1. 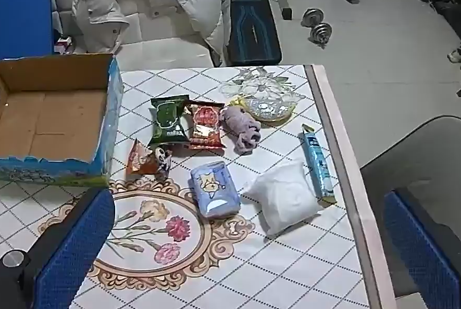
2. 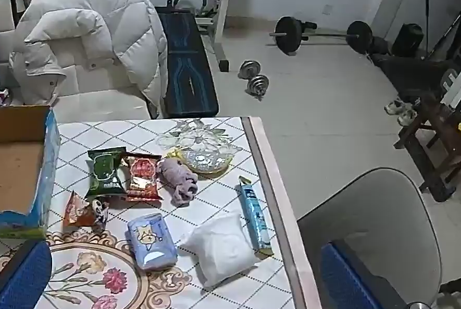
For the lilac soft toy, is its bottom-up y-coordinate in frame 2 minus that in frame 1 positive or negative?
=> negative
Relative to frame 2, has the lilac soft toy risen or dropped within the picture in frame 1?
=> risen
